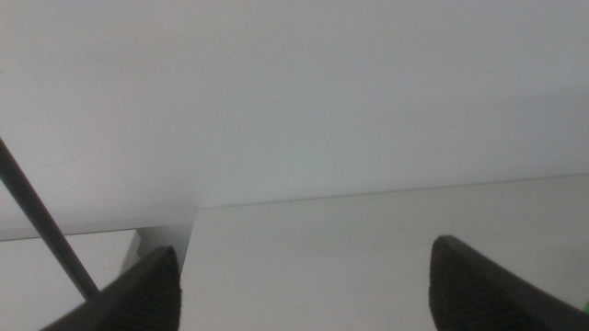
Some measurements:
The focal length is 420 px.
(1) I need to center on the thin dark rod at (13, 177). Shift left or right?
Solution: Left.
(2) How far ahead of the fingertips is the thin dark rod at (13, 177), measured along the gripper's pointing direction? A rough figure will do.
Solution: 24 centimetres.
